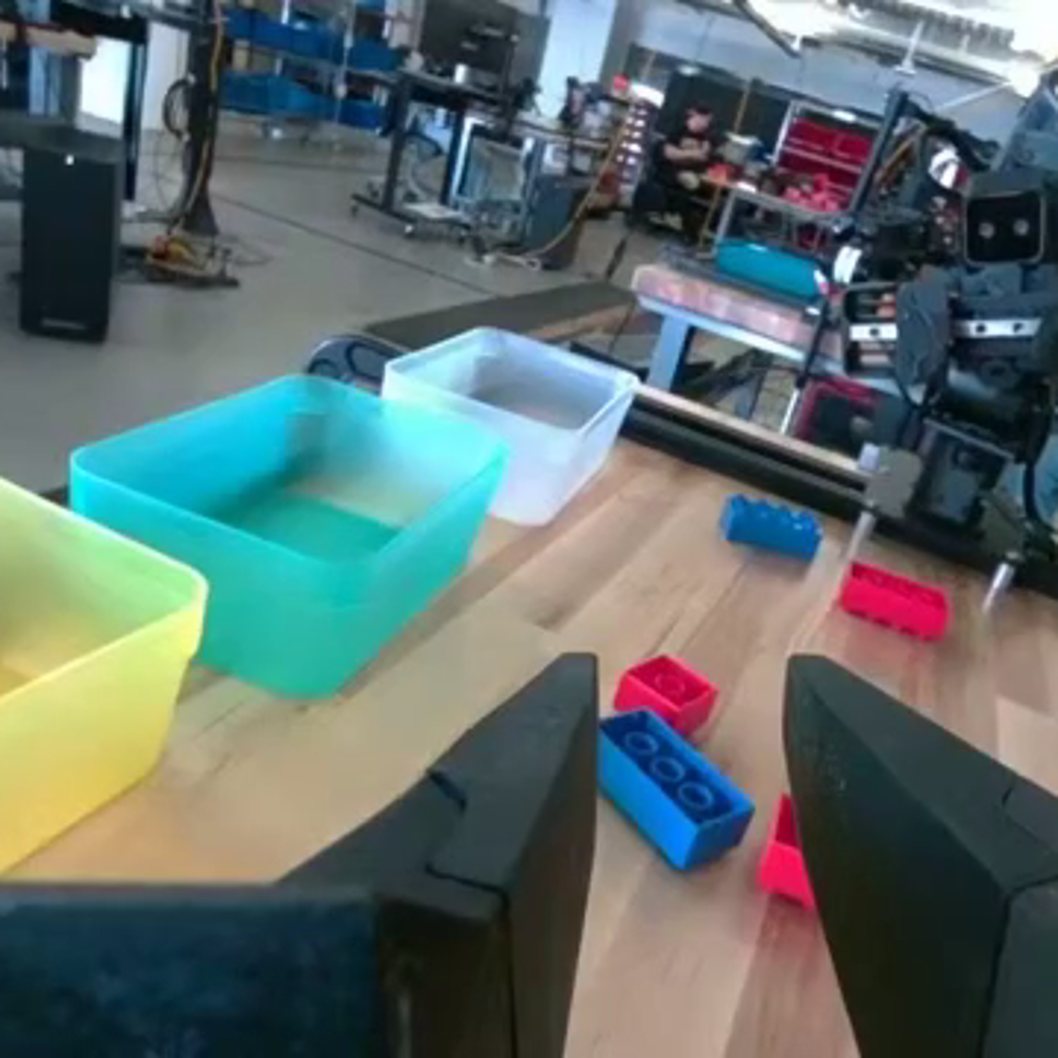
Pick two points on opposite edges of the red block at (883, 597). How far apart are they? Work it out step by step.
Physical size ≈ 6.5 cm
Opposite edges: (845, 584), (948, 620)
Size in the image = √((948 - 845)² + (620 - 584)²) = 109 px
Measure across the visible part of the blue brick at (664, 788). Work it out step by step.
Physical size ≈ 3.4 cm
Opposite edges: (635, 820), (697, 753)
Size in the image = √((697 - 635)² + (820 - 753)²) = 91 px
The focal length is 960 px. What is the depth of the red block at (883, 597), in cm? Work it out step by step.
Depth = focal length · physical size / size in the image = 960 · 6.5 / 109 = 57.2 cm
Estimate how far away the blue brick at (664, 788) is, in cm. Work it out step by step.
Depth = focal length · physical size / size in the image = 960 · 3.4 / 91 = 35.9 cm
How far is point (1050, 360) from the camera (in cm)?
55.7
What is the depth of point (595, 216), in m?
5.246
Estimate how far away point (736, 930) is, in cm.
32.0
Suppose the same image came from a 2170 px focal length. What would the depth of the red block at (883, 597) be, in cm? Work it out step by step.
Depth = focal length · physical size / size in the image = 2170 · 6.5 / 109 = 129.4 cm
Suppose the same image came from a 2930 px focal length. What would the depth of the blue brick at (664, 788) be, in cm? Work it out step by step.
Depth = focal length · physical size / size in the image = 2930 · 3.4 / 91 = 109.5 cm
